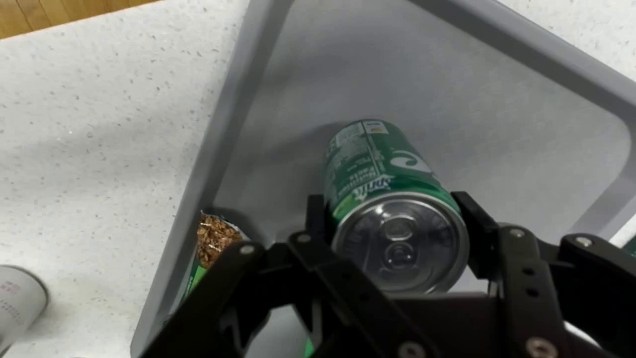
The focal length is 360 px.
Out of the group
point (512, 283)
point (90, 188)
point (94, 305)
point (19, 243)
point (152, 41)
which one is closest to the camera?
point (512, 283)

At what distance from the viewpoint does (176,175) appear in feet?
0.879

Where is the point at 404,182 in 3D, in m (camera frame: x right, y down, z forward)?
(0.032, 0.003, 0.138)

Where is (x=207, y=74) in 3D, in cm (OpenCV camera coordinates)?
(-7.4, -6.5, 23.6)

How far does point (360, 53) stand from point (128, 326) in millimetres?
314

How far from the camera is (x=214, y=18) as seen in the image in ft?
0.728

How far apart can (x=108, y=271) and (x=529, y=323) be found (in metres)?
0.325

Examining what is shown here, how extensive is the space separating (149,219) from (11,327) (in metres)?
0.129

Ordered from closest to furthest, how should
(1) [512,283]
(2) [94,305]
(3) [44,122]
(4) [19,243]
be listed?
(1) [512,283] < (3) [44,122] < (4) [19,243] < (2) [94,305]

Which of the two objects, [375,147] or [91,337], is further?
[91,337]

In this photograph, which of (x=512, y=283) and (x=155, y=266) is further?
(x=155, y=266)

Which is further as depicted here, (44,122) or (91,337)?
(91,337)

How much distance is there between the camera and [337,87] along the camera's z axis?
0.240 m

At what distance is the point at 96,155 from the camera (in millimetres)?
260

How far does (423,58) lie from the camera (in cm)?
23.2

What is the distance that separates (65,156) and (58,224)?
0.062 m

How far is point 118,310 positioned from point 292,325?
0.157 m

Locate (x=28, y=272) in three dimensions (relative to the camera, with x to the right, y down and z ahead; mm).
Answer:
(-246, 82, 304)

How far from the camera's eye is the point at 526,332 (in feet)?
0.237

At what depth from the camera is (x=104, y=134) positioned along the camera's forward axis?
0.253 meters

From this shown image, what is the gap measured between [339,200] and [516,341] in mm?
85

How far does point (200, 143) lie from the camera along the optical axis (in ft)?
0.844

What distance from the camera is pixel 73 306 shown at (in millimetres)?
322
